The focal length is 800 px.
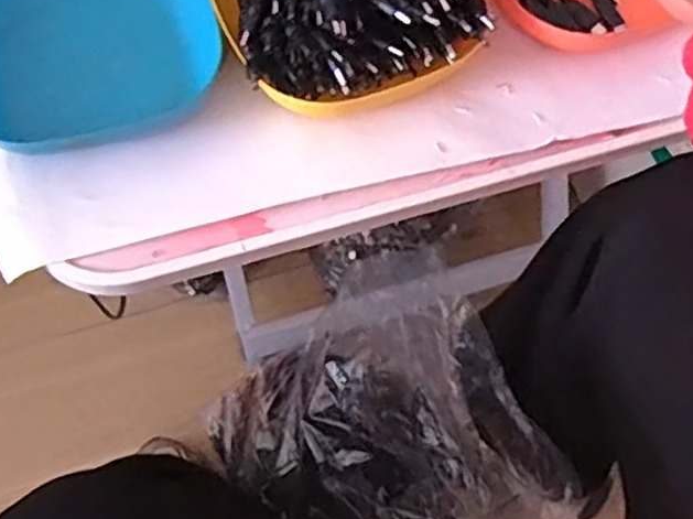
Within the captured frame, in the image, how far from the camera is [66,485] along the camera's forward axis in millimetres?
403

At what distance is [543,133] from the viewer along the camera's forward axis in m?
0.426

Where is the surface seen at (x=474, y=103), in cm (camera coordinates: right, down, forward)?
(7.0, -8.5, 43.2)

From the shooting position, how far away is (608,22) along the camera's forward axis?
45.4cm

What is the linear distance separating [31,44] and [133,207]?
109 mm

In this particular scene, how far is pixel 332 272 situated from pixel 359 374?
0.809 ft

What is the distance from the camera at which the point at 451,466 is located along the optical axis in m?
0.568

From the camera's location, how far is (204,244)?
392 mm

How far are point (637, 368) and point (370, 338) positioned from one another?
0.847 feet

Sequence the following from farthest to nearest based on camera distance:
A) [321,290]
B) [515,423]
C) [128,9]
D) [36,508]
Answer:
[321,290] > [515,423] > [128,9] > [36,508]

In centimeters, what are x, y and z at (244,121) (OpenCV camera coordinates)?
(-5.4, -7.2, 41.5)

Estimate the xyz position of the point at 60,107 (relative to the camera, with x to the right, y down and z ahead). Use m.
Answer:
(-0.147, -0.078, 0.403)

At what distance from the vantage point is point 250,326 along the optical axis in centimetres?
84.3

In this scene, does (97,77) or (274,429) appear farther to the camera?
(274,429)

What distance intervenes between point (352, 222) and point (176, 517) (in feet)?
0.616

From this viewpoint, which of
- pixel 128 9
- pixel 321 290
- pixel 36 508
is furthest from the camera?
pixel 321 290

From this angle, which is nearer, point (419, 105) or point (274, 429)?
point (419, 105)

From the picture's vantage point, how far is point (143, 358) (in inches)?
38.05

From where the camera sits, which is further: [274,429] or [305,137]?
[274,429]

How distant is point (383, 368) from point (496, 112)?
0.276 m

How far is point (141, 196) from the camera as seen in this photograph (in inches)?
15.40

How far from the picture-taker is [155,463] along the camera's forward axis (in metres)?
0.441

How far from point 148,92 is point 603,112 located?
245mm
